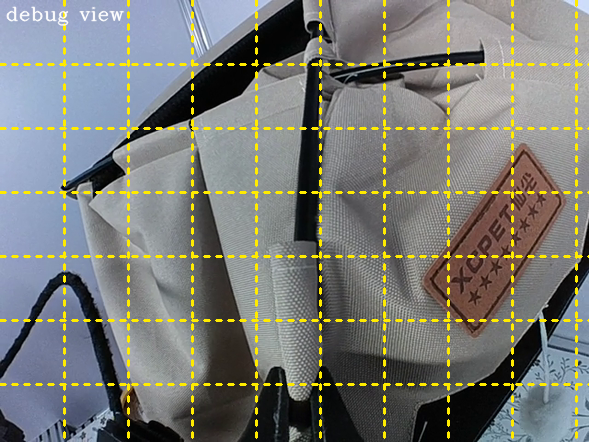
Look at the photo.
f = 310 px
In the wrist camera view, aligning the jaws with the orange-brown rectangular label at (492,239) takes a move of 74 mm right and 36 mm up.
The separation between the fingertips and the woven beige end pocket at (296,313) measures 27 mm.
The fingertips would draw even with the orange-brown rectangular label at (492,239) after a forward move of 28 mm.
